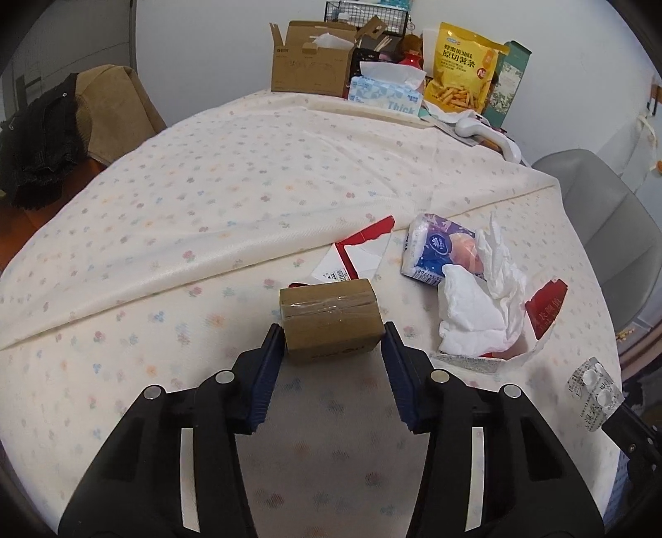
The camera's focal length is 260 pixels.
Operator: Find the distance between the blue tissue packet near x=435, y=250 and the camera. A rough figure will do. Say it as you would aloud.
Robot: sixteen centimetres
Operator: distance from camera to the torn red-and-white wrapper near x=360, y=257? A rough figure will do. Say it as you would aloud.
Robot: sixteen centimetres
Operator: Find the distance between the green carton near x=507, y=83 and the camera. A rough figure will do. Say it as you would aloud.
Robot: fifty-three centimetres
